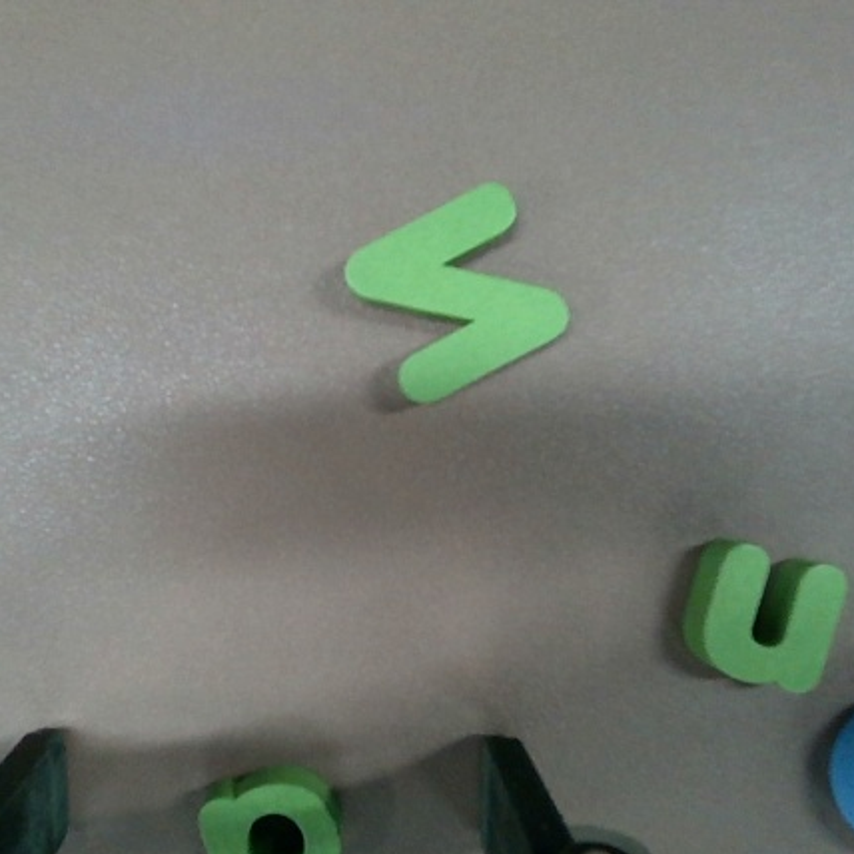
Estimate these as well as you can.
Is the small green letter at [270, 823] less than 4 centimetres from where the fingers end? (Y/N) Y
